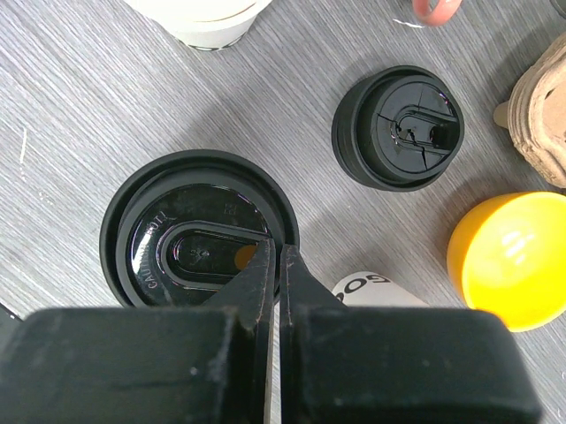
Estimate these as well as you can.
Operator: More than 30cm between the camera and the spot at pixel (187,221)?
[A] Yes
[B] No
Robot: B
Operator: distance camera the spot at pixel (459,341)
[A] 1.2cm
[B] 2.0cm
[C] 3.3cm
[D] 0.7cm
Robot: C
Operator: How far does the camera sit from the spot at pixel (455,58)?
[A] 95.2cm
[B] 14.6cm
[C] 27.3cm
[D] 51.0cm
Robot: C
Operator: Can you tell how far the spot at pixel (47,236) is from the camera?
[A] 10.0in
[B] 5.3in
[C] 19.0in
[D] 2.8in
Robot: A
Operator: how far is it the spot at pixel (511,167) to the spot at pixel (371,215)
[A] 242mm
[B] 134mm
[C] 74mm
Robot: B
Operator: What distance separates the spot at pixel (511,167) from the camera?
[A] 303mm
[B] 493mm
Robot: A
